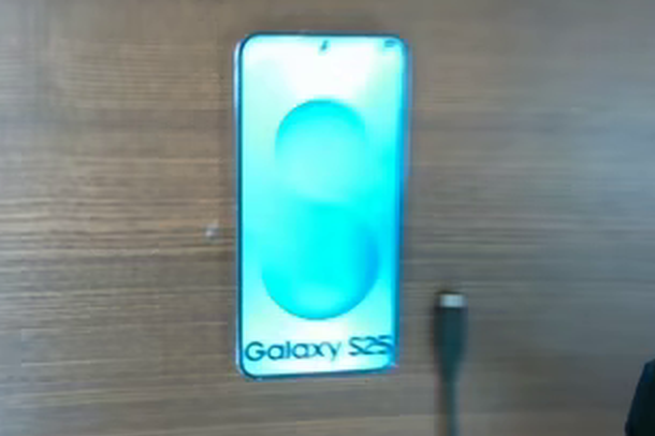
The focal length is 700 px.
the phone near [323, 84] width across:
0.068 m
